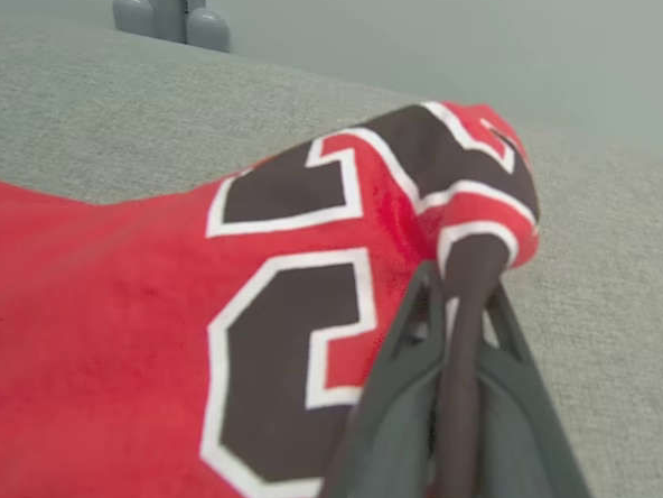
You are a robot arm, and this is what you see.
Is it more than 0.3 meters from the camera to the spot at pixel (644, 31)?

yes

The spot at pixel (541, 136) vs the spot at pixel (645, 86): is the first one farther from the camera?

no

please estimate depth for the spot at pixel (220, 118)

It's roughly 0.239 meters from the lens.

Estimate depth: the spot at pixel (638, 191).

0.247 meters from the camera.

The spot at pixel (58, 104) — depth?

The spot at pixel (58, 104) sits about 0.229 meters away.

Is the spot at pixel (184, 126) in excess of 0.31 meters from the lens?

no

